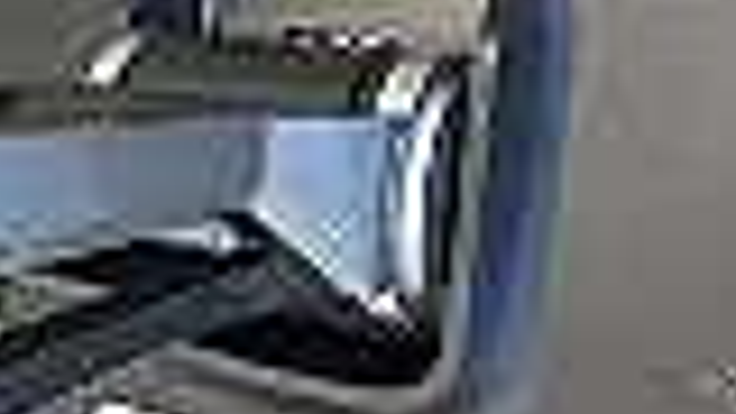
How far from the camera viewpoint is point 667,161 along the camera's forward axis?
377 millimetres

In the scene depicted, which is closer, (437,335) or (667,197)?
(667,197)

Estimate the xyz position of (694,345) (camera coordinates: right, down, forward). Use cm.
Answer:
(14.0, 5.8, 37.6)

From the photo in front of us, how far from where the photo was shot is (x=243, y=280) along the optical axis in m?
0.29

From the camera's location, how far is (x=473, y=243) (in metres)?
0.37

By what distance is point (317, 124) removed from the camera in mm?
296

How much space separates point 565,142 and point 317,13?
0.17 meters

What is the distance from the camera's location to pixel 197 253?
0.30 meters

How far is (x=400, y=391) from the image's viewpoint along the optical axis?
0.39 metres

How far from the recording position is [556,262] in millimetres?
392

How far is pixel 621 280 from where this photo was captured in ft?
1.26

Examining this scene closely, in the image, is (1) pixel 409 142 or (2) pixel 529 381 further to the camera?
(2) pixel 529 381

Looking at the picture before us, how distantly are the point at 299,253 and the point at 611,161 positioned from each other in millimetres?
161

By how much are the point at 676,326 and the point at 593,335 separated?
0.114 feet

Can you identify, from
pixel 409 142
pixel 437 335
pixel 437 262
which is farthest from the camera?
pixel 437 335

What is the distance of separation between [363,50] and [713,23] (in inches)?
6.10

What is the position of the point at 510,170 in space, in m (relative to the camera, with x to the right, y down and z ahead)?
(0.066, -0.018, 0.393)

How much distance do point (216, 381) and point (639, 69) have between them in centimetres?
27.5

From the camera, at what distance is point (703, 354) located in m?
0.38

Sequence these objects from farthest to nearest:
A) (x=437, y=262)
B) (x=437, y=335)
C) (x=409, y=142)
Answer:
(x=437, y=335) > (x=437, y=262) > (x=409, y=142)

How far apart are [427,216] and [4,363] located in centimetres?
19.7

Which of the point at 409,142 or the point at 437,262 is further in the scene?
the point at 437,262

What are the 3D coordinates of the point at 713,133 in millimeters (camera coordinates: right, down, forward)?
(150, -33, 372)
